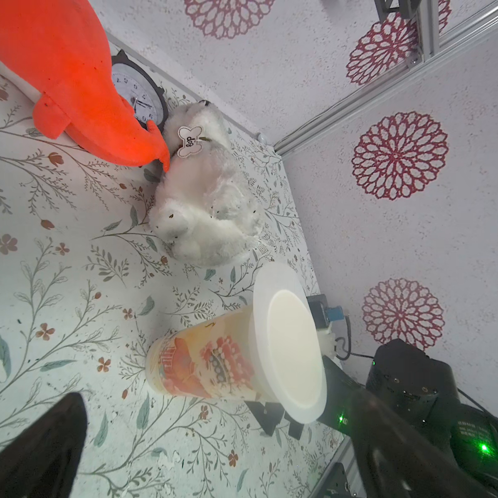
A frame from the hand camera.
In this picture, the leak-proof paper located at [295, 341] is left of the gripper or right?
right
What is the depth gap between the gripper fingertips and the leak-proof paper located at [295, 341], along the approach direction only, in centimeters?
~11.4 cm
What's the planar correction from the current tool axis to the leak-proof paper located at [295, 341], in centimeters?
5.9 cm right, then 8.5 cm down
